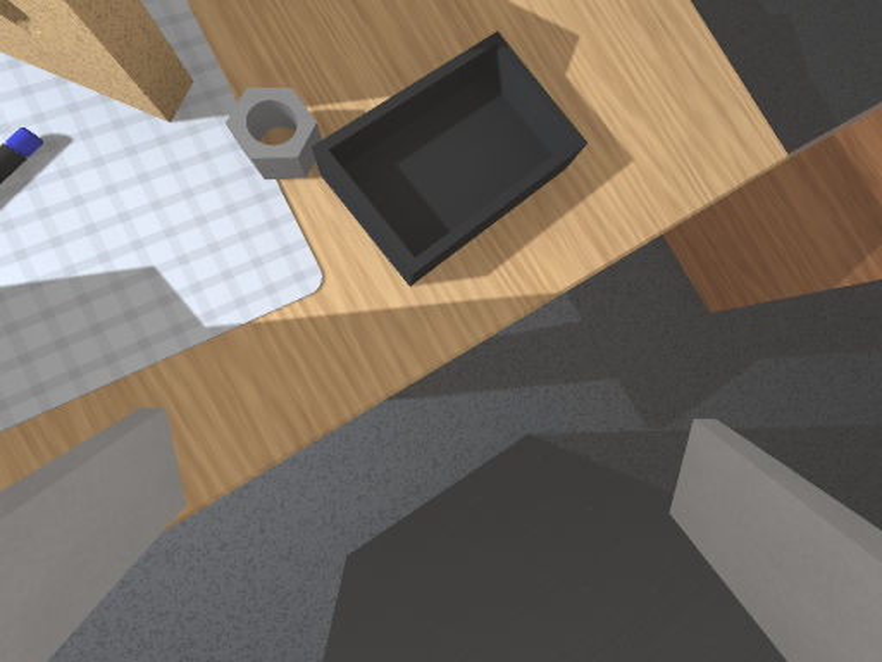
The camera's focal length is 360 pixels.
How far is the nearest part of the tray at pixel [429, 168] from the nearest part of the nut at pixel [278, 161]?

0.5 centimetres

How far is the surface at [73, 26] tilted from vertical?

0°

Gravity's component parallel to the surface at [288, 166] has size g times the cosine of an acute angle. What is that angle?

1°

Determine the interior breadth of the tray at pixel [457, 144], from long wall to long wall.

5.8 centimetres

